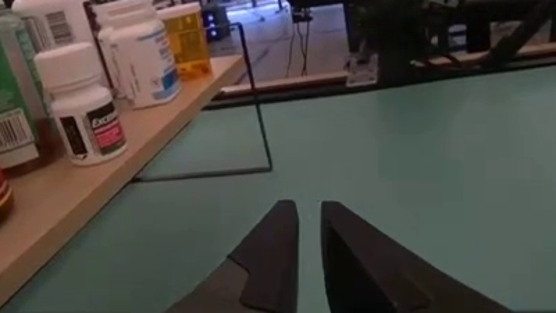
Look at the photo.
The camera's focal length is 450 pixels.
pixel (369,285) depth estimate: 2.8 inches.
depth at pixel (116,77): 13.8 inches.
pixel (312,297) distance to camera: 13.4 inches.
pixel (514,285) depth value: 12.4 inches.
